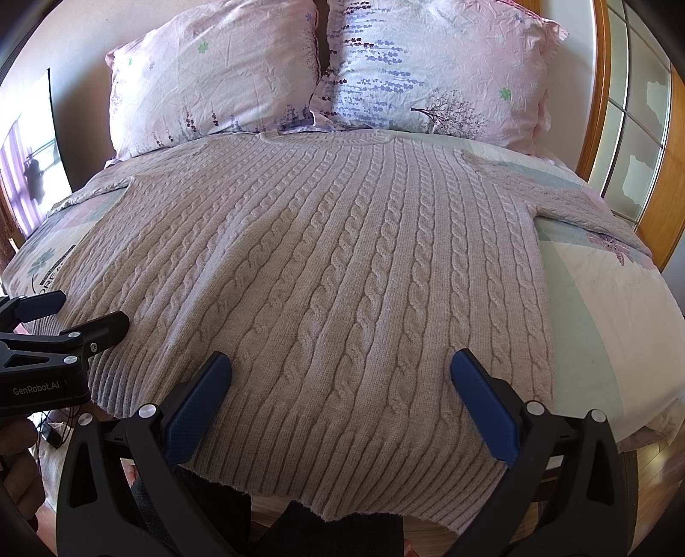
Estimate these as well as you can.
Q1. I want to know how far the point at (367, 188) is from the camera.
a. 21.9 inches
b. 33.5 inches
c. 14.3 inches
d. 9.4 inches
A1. d. 9.4 inches

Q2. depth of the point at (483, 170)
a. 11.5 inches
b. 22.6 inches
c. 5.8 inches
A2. a. 11.5 inches

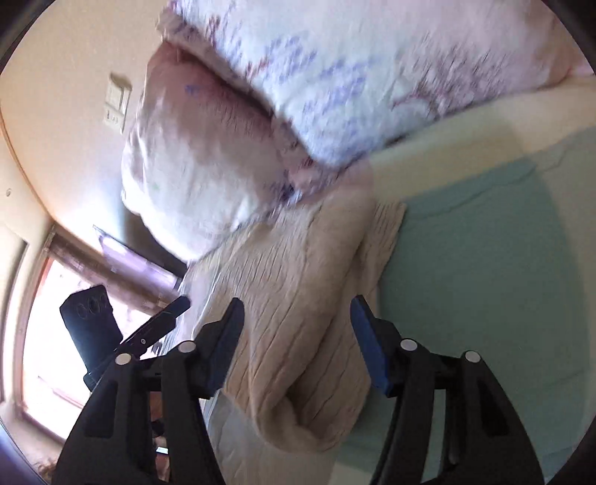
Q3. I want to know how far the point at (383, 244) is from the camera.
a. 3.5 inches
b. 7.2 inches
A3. b. 7.2 inches

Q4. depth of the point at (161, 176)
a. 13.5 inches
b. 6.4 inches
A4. a. 13.5 inches

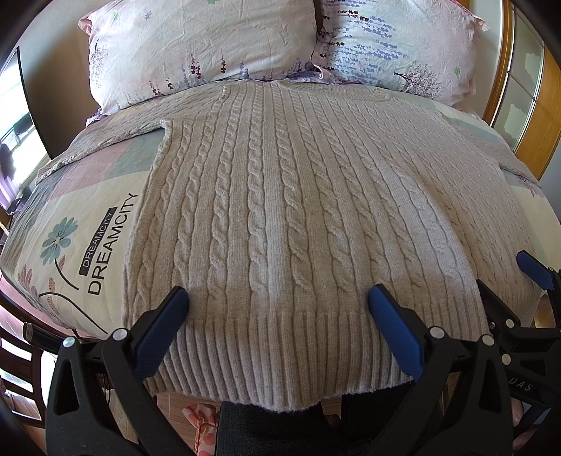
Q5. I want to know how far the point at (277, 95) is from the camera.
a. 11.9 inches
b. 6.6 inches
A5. a. 11.9 inches

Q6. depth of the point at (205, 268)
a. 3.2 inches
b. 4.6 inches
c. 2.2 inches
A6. b. 4.6 inches

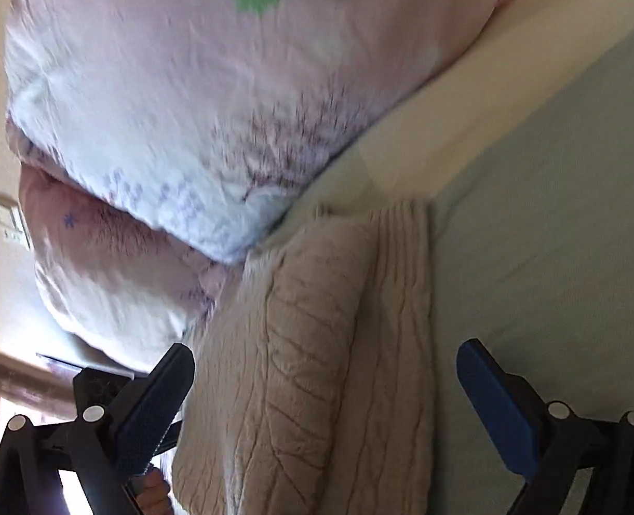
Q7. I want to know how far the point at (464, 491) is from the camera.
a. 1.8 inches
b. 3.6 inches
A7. b. 3.6 inches

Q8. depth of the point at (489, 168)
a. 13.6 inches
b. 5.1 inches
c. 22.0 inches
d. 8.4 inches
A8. b. 5.1 inches

